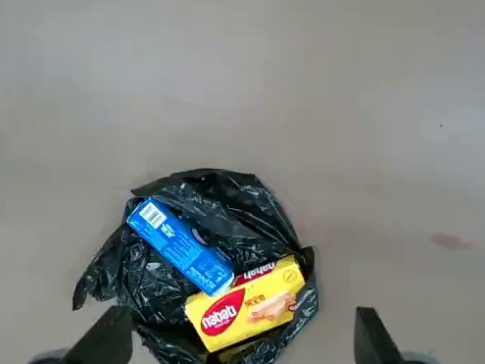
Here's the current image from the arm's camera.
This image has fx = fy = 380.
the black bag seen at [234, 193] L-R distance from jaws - 46 mm to the left
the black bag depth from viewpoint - 589 mm
